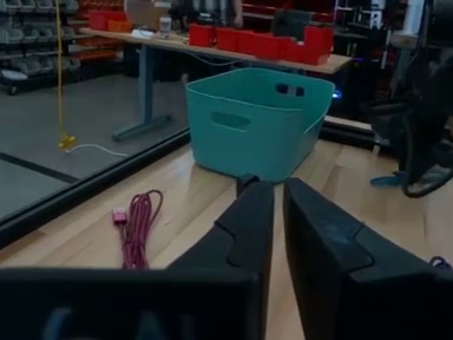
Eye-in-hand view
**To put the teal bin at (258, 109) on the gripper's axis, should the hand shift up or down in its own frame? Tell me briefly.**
You'd move down.

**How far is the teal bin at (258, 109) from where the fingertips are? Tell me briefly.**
39.4 cm in a straight line.

